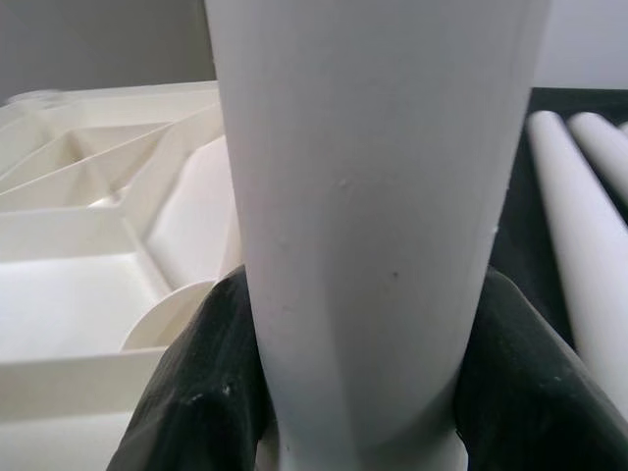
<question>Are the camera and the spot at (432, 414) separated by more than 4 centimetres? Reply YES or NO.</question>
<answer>YES.</answer>
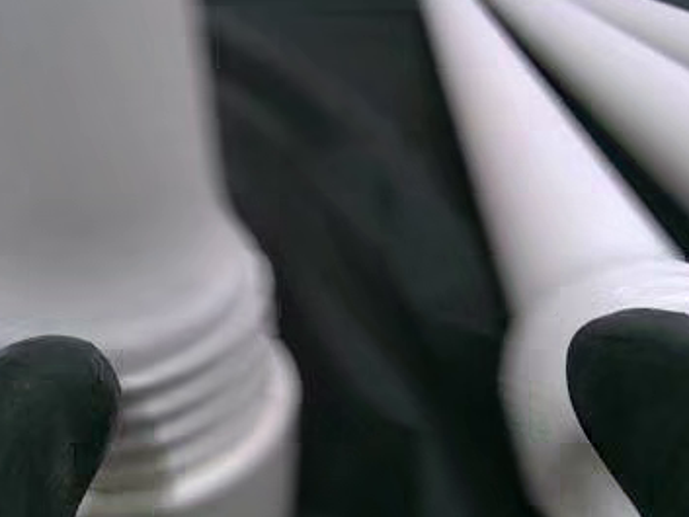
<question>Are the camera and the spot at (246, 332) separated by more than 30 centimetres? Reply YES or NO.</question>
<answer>NO.</answer>
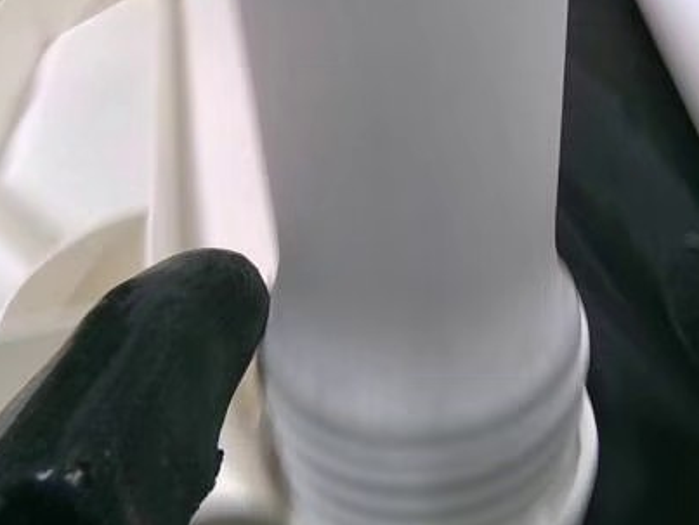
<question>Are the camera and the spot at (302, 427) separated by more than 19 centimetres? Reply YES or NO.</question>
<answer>NO.</answer>
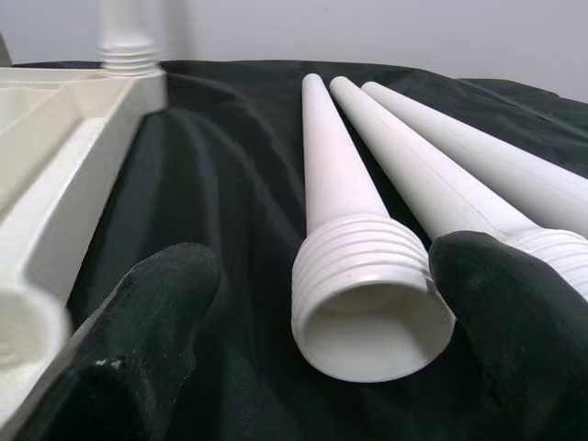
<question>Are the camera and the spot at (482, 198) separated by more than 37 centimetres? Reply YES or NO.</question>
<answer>NO.</answer>
